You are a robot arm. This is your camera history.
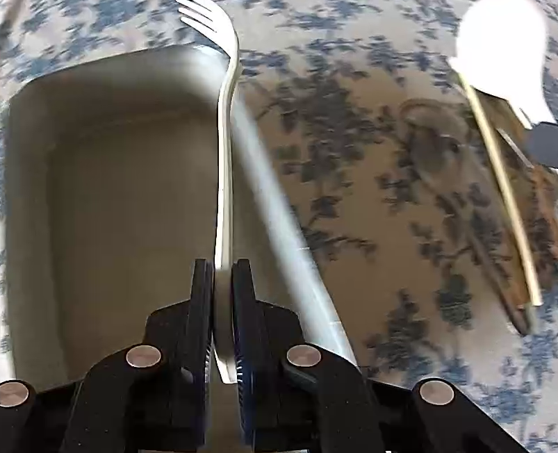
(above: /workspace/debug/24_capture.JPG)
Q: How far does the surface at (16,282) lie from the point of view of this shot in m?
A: About 0.153 m
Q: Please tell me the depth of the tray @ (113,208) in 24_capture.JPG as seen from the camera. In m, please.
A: About 0.221 m
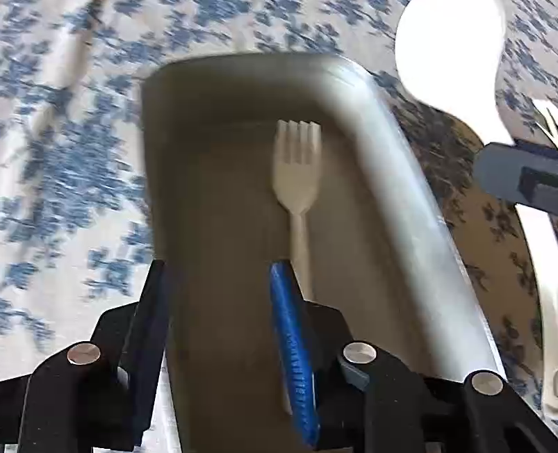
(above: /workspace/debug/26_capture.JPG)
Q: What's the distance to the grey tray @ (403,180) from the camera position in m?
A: About 0.196 m
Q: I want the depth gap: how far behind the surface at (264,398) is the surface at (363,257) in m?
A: About 0.039 m
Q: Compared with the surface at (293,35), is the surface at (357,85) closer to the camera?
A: Yes
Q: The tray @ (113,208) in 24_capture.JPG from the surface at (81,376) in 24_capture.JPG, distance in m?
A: About 0.093 m
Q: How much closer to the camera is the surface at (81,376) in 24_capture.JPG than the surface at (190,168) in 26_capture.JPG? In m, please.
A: 0.049 m
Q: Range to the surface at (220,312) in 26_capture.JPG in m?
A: About 0.193 m
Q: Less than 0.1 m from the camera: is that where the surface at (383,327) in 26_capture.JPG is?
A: No
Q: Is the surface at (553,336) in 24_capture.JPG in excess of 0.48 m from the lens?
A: No
